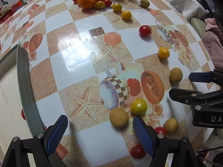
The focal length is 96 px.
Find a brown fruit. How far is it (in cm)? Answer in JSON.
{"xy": [119, 117], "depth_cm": 10.5}
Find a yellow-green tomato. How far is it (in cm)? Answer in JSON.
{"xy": [138, 106], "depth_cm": 11.0}
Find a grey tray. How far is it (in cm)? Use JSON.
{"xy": [24, 83], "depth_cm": 11.7}
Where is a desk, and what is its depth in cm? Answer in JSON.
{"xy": [71, 57], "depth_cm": 14.0}
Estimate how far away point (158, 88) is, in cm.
12.9
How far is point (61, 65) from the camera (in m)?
0.139
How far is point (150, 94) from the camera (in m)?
0.128
